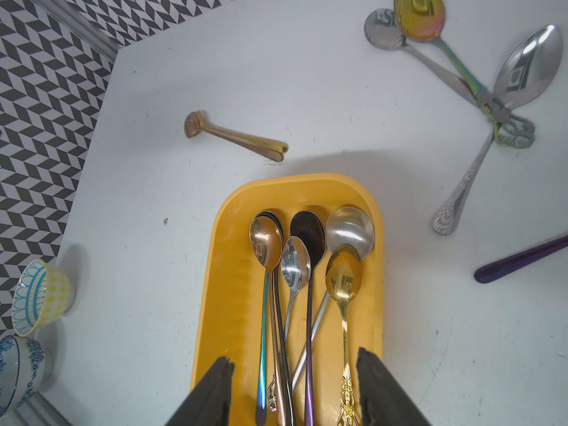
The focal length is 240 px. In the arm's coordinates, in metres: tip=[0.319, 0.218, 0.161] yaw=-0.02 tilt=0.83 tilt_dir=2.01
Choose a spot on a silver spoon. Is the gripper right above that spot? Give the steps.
Silver spoon: pixel (529, 69)
Going straight down, the gripper lands at: (350, 323)
Gap right in the image ≈ 0.162 m
Gap up in the image ≈ 0.199 m
Image right, in the arm's axes = (cos(yaw), sin(yaw)) = (cos(-0.02), sin(-0.02)) = (1.000, -0.020)
Image up, in the arm's axes = (-sin(yaw), cos(yaw)) = (0.020, 1.000)
Move = gap right * image right + gap up * image up = 0.162 * (1.000, -0.020) + 0.199 * (0.020, 1.000) = (0.166, 0.196) m
Goal = tip + move = (0.319, 0.218) + (0.166, 0.196) = (0.485, 0.414) m
Distance to move = sqrt(0.166^2 + 0.196^2) = 0.257 m
Lined up (within 0.02 m)? 0.257 >= 0.02, so no
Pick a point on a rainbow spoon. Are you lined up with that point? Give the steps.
Rainbow spoon: pixel (421, 15)
Going straight down, the gripper lands at: (350, 323)
Gap right in the image ≈ 0.093 m
Gap up in the image ≈ 0.289 m
Image right, in the arm's axes = (cos(yaw), sin(yaw)) = (cos(-0.02), sin(-0.02)) = (1.000, -0.020)
Image up, in the arm's axes = (-sin(yaw), cos(yaw)) = (0.020, 1.000)
Move = gap right * image right + gap up * image up = 0.093 * (1.000, -0.020) + 0.289 * (0.020, 1.000) = (0.099, 0.287) m
Goal = tip + move = (0.319, 0.218) + (0.099, 0.287) = (0.418, 0.505) m
Distance to move = sqrt(0.099^2 + 0.287^2) = 0.304 m
Lined up (within 0.02 m)? 0.304 >= 0.02, so no
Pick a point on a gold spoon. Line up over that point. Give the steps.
Gold spoon: pixel (267, 147)
Going straight down, the gripper lands at: (350, 323)
Gap right in the image ≈ -0.087 m
Gap up in the image ≈ 0.190 m
Image right, in the arm's axes = (cos(yaw), sin(yaw)) = (cos(-0.02), sin(-0.02)) = (1.000, -0.020)
Image up, in the arm's axes = (-sin(yaw), cos(yaw)) = (0.020, 1.000)
Move = gap right * image right + gap up * image up = -0.087 * (1.000, -0.020) + 0.190 * (0.020, 1.000) = (-0.083, 0.192) m
Goal = tip + move = (0.319, 0.218) + (-0.083, 0.192) = (0.236, 0.410) m
Distance to move = sqrt((-0.083)^2 + 0.192^2) = 0.209 m
Lined up to begin with (within 0.02 m)? 0.209 >= 0.02, so no
